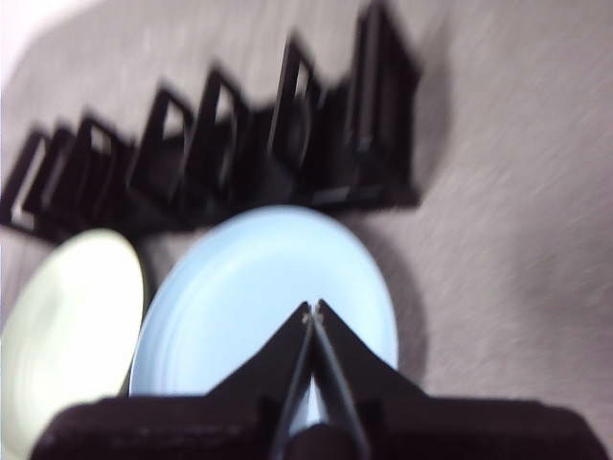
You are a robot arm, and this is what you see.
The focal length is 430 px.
**If you want to line up with the blue plate @ column 267, row 296, is it a left or a right move? Answer in JSON.**
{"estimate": "left"}

**How far forward, along the gripper's axis, is the blue plate @ column 267, row 296 from the tips of the jaws (millimeters)? No need to be exact. Answer in JSON.**
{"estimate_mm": 152}

